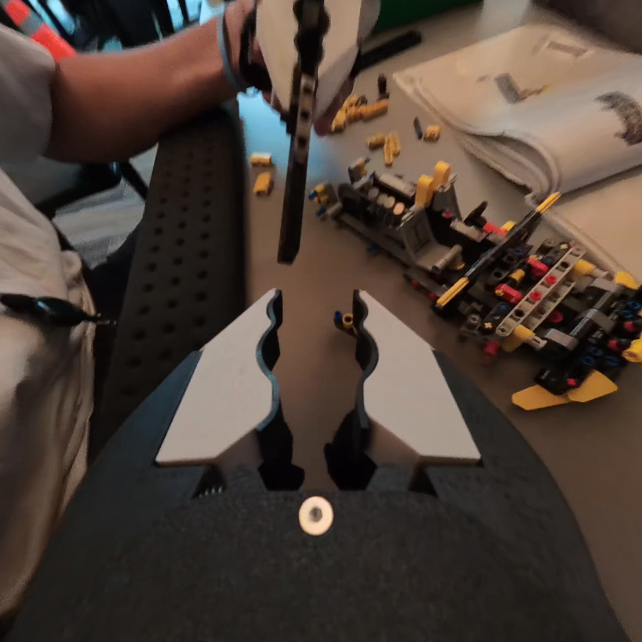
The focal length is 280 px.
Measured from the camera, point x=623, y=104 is 21.8cm away.
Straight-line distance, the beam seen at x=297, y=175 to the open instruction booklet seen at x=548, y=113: 25.3cm.
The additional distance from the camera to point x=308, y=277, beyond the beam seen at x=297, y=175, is 9.2cm.
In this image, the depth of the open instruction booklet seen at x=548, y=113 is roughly 24.3cm.
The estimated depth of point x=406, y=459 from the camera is 6.4cm.
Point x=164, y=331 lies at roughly 20.5cm from the camera.
